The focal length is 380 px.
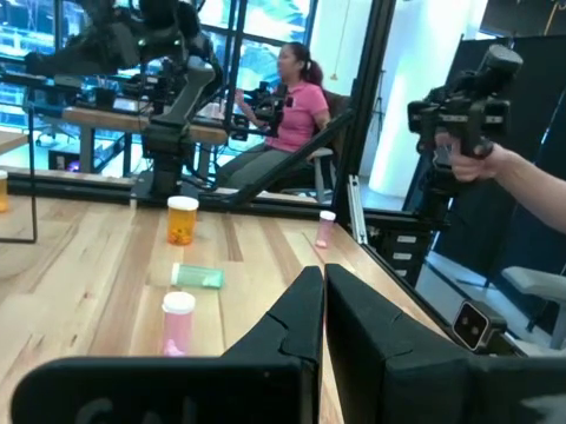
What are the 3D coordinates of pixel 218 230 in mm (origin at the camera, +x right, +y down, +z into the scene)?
(-113, 32, 675)

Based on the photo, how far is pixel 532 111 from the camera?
8.240 feet

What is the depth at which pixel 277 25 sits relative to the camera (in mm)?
4268

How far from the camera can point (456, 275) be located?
2969 millimetres

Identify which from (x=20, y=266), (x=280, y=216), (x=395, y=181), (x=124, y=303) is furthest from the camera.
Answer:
(x=395, y=181)

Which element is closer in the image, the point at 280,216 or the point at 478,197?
the point at 280,216

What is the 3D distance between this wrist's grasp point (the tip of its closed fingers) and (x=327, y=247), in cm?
57.9

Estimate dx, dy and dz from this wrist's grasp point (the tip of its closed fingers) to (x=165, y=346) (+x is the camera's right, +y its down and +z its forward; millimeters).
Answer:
(-118, 103, 237)

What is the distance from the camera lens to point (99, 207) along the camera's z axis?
676 mm

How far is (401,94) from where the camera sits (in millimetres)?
4069

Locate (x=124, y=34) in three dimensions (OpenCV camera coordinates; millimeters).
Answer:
(-206, -230, 495)

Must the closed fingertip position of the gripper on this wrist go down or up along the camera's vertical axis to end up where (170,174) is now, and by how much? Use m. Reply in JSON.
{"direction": "up", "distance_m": 0.090}

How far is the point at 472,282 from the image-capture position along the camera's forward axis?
2875mm

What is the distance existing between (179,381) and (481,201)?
3.230m

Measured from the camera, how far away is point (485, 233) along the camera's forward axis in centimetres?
281.9

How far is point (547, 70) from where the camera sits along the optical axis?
2.433 meters

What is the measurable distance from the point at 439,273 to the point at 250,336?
3143 millimetres

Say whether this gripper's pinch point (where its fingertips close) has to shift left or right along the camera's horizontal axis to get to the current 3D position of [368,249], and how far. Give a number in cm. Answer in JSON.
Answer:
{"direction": "right", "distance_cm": 14.8}

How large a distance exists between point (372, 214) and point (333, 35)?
13.603ft

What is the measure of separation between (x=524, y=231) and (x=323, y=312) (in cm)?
289.5

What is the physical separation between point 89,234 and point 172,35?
1.074 ft

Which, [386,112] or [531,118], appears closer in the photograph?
[531,118]

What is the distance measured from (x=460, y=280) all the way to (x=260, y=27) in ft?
10.917

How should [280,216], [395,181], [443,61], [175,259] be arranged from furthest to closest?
[395,181] > [443,61] > [280,216] > [175,259]

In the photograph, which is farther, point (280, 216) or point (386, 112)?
point (386, 112)

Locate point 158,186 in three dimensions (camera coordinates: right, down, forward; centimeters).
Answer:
(-23.7, -4.8, 72.9)

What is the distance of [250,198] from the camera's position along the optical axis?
779 mm
